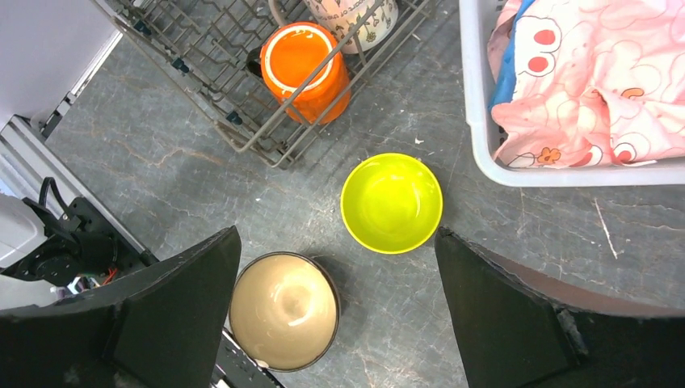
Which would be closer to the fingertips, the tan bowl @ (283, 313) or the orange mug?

The orange mug

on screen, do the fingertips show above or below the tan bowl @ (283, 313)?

Above

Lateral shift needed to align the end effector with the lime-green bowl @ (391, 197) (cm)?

6.4cm to the right

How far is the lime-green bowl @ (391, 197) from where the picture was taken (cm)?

42.9cm

